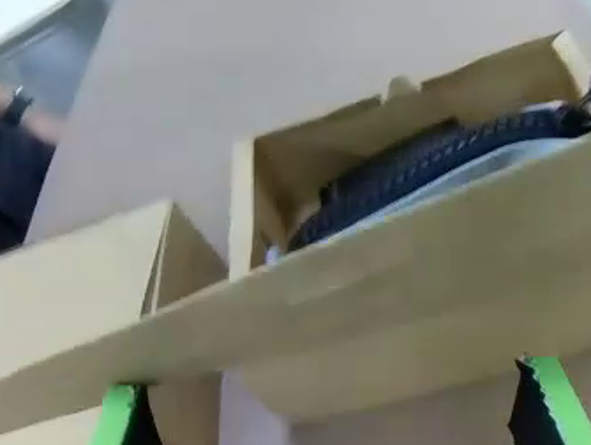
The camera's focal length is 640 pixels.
Prompt: What's the depth to the surface at (191,207), in m? Roughly is fine. Number only.
Response: 0.55

Prompt: Which of the two, the surface at (60,2) or the surface at (392,120), is further from the camera?
Response: surface at (60,2)

Prompt: How far does the camera sit from the surface at (466,124), in m? Roughly is fine. Number only.
Response: 0.42

